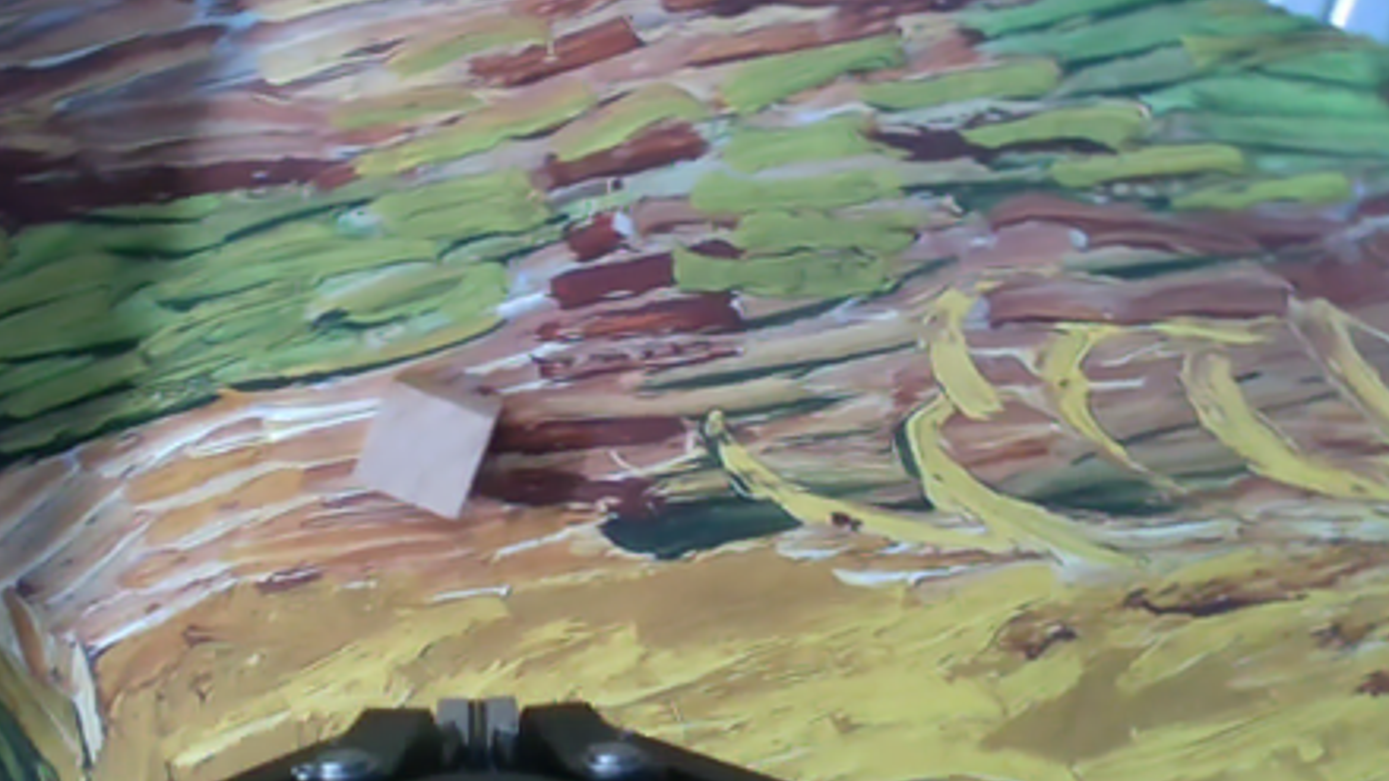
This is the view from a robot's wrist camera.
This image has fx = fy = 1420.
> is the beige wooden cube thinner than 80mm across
Yep
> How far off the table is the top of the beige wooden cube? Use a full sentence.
Measured up from the table, the highest point of the beige wooden cube is at 29mm.
